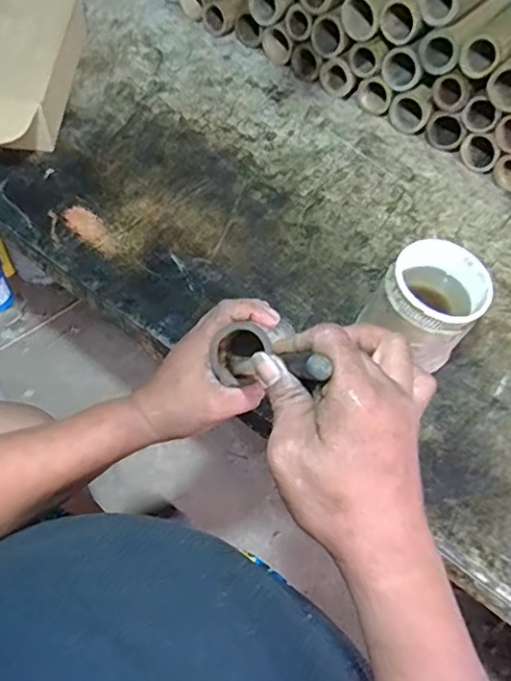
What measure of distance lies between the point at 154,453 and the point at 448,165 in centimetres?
71.7

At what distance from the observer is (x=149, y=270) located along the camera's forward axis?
682 millimetres

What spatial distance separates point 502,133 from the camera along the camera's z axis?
0.80 meters

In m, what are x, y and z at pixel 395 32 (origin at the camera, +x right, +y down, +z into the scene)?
(0.187, -0.415, 0.809)

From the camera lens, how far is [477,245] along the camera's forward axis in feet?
2.52

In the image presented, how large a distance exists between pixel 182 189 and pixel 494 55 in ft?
1.36

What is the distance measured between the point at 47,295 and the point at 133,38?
0.59 m

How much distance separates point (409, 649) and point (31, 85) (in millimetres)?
743

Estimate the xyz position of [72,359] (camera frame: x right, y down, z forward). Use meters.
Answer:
(-0.400, 0.043, 1.217)

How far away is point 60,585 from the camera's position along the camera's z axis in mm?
318

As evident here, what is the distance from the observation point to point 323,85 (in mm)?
902

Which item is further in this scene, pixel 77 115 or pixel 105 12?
pixel 105 12

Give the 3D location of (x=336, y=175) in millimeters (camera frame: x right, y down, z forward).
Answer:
(110, -226, 807)

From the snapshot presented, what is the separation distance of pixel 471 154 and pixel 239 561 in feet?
2.31

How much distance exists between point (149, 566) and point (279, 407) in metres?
0.14

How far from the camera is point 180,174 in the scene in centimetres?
77.4

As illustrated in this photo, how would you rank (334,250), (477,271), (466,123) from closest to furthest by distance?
(477,271), (334,250), (466,123)

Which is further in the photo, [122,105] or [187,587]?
[122,105]

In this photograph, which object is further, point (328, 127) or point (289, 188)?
point (328, 127)

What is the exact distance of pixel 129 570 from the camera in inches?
13.20

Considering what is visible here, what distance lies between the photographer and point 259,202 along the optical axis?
762 millimetres

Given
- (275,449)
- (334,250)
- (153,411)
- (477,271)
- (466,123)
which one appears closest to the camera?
(275,449)

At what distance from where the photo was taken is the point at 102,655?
0.911ft
